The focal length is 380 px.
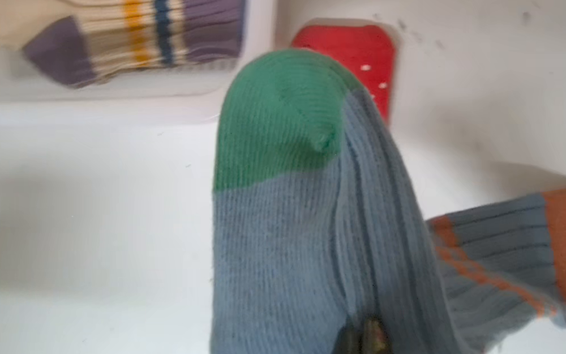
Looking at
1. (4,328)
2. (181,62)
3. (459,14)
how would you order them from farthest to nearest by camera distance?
(4,328)
(181,62)
(459,14)

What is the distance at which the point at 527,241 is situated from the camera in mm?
209

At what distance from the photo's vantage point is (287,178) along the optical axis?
12.0 centimetres

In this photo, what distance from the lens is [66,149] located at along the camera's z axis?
35.6 centimetres

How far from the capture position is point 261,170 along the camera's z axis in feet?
0.40

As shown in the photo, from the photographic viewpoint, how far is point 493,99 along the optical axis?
22.6 centimetres

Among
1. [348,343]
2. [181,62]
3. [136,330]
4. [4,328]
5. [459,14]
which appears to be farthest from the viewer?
[4,328]

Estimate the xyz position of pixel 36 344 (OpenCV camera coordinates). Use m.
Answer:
(-0.197, 0.125, 0.369)

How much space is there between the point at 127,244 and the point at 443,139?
0.840 ft

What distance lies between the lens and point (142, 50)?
0.30 meters

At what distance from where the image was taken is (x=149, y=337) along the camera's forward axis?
1.076ft

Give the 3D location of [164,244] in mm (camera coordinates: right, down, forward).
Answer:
(-87, 47, 322)

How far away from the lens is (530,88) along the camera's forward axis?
21.7 centimetres

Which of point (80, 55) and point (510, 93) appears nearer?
point (510, 93)

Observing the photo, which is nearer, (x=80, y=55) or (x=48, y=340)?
(x=80, y=55)

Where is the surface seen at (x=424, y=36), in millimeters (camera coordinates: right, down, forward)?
(97, -90, 241)

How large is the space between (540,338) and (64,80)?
1.219ft

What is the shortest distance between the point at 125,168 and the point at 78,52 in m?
0.09

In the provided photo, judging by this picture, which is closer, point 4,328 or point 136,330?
point 136,330

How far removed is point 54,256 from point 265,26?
0.891 feet

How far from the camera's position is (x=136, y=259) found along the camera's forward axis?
331 mm

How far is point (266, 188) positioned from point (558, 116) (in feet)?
0.67
